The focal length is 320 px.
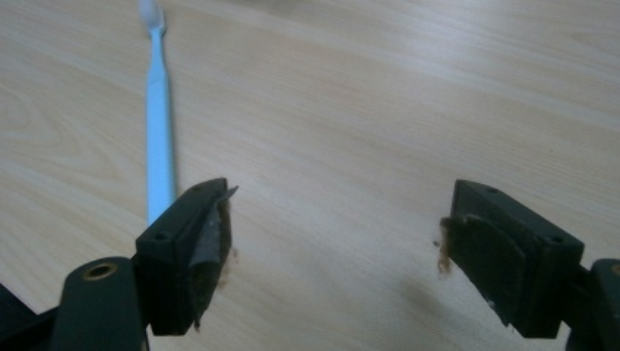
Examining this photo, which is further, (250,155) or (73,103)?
(73,103)

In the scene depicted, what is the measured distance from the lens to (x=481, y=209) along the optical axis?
8.1 centimetres

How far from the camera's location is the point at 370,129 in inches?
6.40

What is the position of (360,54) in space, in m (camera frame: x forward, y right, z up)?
(0.190, 0.031, 0.072)

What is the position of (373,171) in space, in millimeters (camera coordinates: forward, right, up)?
(150, 30, 2)

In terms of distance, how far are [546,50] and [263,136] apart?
0.552 ft

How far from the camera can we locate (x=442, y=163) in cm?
15.0

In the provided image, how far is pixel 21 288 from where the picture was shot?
0.443ft

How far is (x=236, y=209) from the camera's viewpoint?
14.5 centimetres

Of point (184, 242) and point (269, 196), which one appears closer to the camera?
point (184, 242)

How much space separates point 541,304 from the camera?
0.066 metres

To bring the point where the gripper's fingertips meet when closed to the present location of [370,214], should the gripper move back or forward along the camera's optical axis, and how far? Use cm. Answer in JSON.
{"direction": "forward", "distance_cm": 2.7}

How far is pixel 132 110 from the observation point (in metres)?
0.182

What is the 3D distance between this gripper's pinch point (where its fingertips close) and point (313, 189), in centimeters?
3.6

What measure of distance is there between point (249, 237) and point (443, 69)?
14.0 cm

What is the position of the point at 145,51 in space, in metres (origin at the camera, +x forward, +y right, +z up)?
(0.207, -0.107, 0.081)

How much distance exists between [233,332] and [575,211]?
14.9 cm

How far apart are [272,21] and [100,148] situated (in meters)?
0.132

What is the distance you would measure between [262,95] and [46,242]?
0.126 metres

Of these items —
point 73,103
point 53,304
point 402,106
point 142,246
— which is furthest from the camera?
point 73,103

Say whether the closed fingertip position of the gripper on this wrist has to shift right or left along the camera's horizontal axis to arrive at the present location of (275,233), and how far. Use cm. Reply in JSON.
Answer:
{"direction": "left", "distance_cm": 2.4}

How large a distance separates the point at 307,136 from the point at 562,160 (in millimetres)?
120

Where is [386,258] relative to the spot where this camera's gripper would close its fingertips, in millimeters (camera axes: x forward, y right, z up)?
(17, 23, -27)

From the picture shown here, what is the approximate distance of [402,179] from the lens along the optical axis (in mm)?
147

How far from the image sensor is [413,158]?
0.498 ft

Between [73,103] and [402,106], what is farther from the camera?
[73,103]

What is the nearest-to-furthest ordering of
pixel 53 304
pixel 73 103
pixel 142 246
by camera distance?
pixel 142 246 → pixel 53 304 → pixel 73 103
